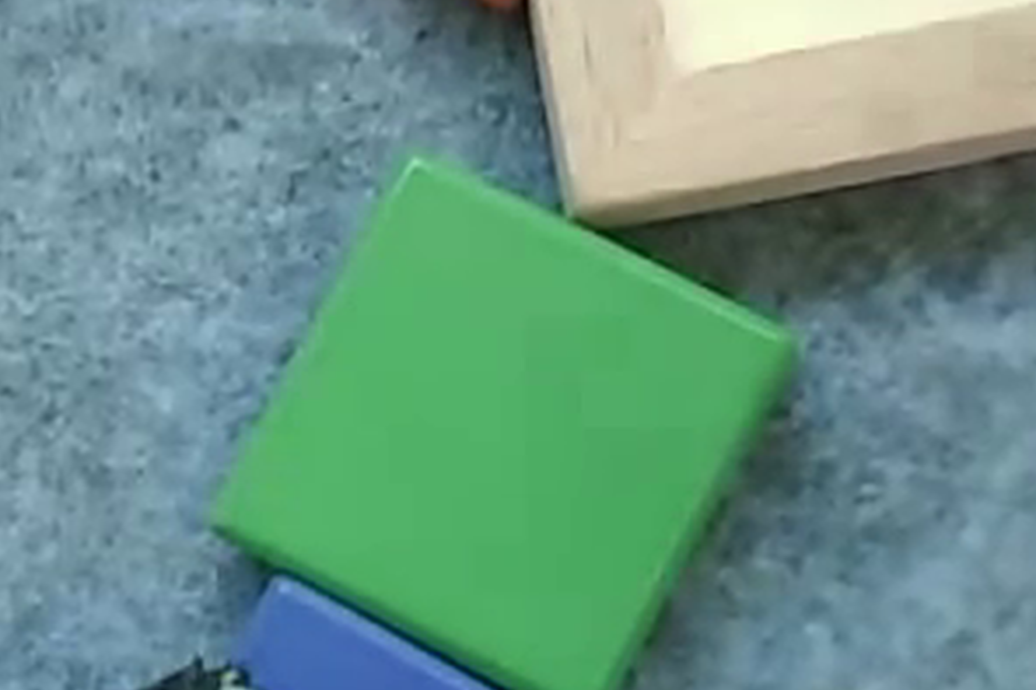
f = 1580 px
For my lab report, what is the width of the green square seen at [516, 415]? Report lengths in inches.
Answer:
1.4in
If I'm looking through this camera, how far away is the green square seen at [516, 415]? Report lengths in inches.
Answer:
4.9in
